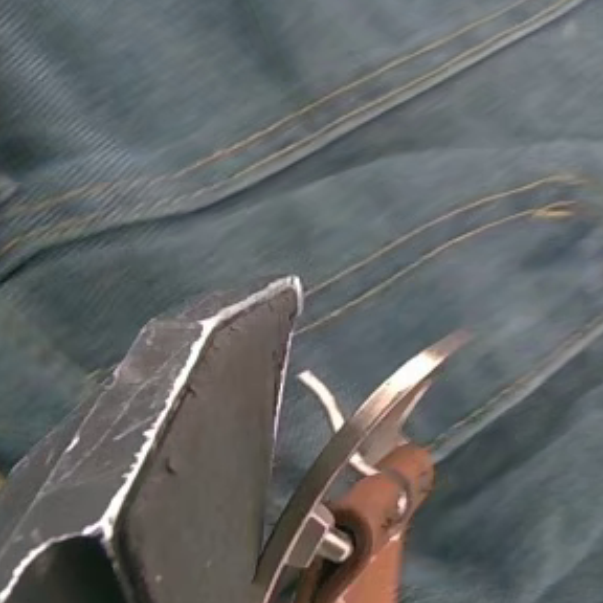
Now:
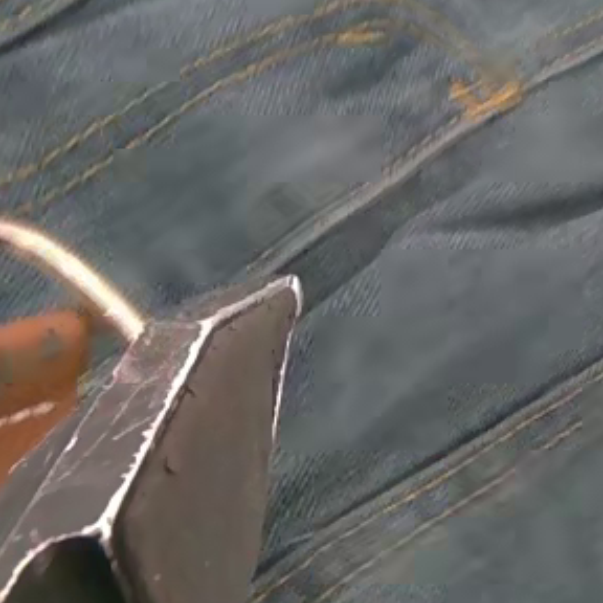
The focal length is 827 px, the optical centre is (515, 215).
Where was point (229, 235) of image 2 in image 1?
[447, 388]
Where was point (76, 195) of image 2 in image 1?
[322, 333]
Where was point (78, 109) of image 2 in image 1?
[331, 249]
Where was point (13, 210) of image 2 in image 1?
hidden
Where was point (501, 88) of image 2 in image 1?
out of view
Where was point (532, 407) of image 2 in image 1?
out of view
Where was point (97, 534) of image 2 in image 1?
on the gripper
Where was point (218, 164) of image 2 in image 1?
[440, 318]
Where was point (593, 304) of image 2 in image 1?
out of view
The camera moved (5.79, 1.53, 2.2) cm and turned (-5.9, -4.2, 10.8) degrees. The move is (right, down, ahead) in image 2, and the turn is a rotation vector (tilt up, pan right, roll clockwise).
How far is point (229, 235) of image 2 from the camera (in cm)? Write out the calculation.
In image 1: (447, 388)
Lens distortion: small
Corrected for the turn = (447, 388) rotated by (5.9, 4.2, -10.8) degrees = (533, 305)
Disparity in x = 533 − 229 = 304 px
Pixels from centre = 533 − 515 = 18 px
Depth = (focal length × move right − pixels from centre × move ahead) / disparity = (827 × 5.79 − 18 × 2.2) / 304 = (4788.33 − 39.6) / 304 = 4748.73 / 304 = 15.6 cm
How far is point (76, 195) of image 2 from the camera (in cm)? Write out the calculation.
In image 1: (322, 333)
Lens distortion: small
Corrected for the turn = (322, 333) rotated by (5.9, 4.2, -10.8) degrees = (403, 274)
Disparity in x = 403 − 76 = 327 px
Pixels from centre = 403 − 515 = -112 px
Depth = (focal length × move right − pixels from centre × move ahead) / disparity = (827 × 5.79 − (-112) × 2.2) / 327 = (4788.33 − (-246.4)) / 327 = 5034.73 / 327 = 15.4 cm
